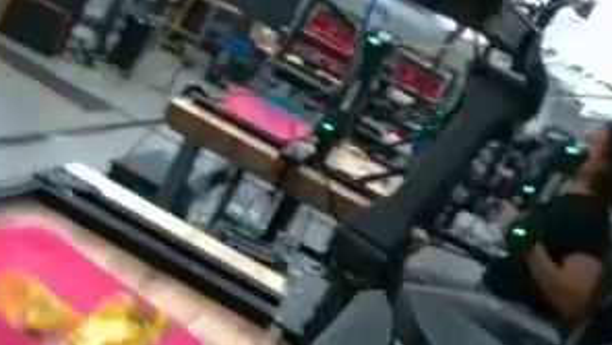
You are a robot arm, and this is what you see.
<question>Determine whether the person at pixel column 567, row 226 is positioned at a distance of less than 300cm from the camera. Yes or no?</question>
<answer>Yes</answer>
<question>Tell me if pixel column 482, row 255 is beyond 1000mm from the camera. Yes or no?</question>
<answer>Yes</answer>
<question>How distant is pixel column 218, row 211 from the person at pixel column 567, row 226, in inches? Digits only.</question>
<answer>61.3</answer>
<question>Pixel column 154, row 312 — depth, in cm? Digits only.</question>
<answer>49.4</answer>
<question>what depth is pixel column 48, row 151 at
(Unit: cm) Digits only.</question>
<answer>350.8</answer>
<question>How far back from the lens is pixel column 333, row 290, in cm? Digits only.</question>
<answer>74.6</answer>
